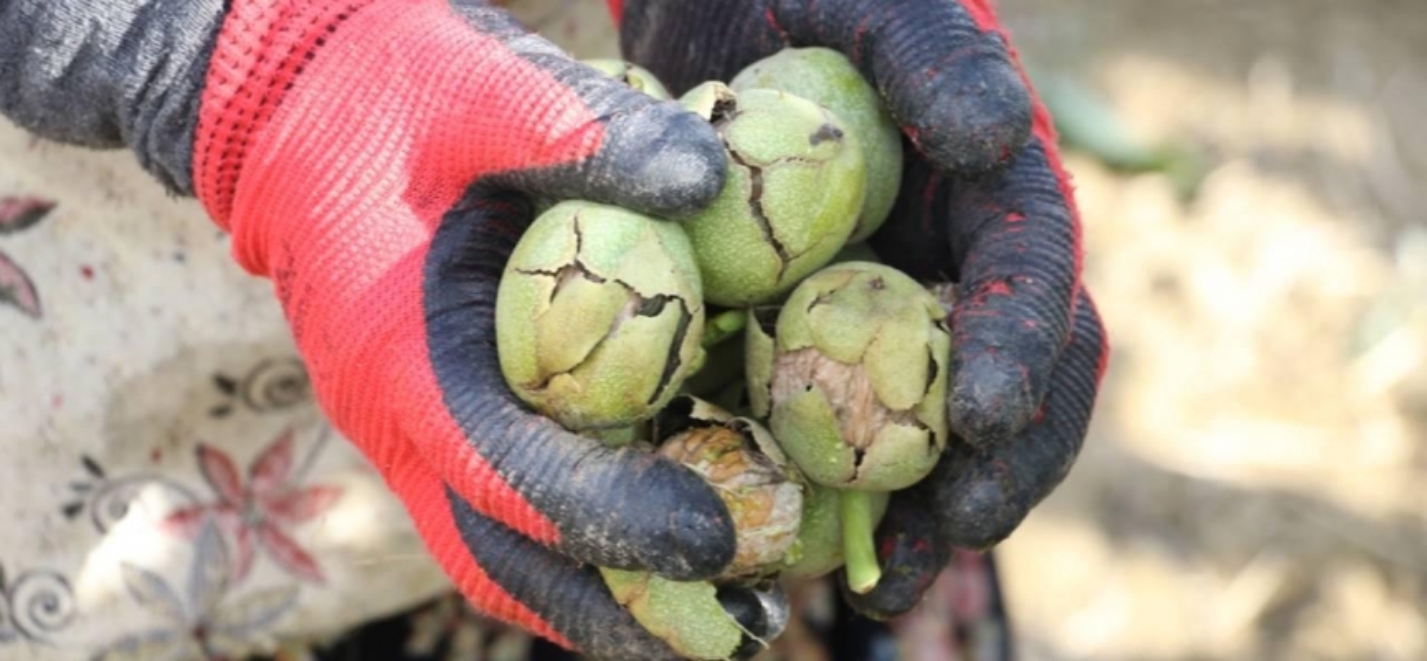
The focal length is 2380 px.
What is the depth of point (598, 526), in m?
0.494
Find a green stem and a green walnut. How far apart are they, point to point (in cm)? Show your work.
Green stem: pixel (859, 541), depth: about 53.8 cm
Green walnut: pixel (598, 316), depth: about 49.9 cm
Offset in the image plane: about 7.6 cm
Depth offset = 53.8 - 49.9 = 3.9 cm
Distance = sqrt(offset in the image plane^2 + depth offset^2) = sqrt(7.6^2 + 3.9^2) = 8.5 cm
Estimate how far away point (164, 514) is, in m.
0.642
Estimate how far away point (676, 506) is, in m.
0.493
